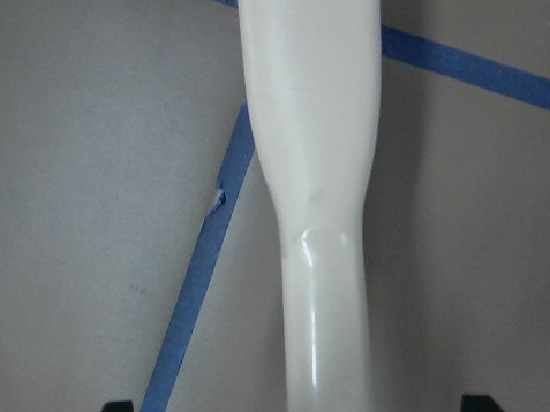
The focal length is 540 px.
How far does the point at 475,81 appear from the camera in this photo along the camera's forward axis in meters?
0.196

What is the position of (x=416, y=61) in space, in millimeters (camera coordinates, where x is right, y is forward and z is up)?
(51, 197, 52)

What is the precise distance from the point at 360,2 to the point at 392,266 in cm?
10.2

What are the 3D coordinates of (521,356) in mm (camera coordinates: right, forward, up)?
(94, 208, -58)

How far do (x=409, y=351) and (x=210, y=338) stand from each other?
79 millimetres

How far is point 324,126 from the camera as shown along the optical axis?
14.6cm

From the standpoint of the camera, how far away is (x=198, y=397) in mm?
221

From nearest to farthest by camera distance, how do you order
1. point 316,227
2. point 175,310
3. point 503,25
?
point 316,227
point 503,25
point 175,310

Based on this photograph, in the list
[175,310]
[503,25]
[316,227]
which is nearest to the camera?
[316,227]

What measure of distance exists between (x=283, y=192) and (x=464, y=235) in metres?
0.088

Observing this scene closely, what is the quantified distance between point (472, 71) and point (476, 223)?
0.182ft

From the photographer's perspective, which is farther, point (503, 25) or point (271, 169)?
point (503, 25)

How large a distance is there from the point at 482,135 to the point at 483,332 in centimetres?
7.5

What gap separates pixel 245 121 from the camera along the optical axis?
205mm

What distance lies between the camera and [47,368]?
0.739 ft

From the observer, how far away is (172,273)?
8.47 inches

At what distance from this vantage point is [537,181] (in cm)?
19.9

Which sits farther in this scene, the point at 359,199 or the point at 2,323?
the point at 2,323

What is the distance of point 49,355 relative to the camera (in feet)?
0.736

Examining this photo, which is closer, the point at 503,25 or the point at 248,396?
the point at 503,25

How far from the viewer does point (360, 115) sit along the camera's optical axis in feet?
0.489

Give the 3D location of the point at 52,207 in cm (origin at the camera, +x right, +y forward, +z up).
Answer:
(-9.1, 21.5, -0.1)

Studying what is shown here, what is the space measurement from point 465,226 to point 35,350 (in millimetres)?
183
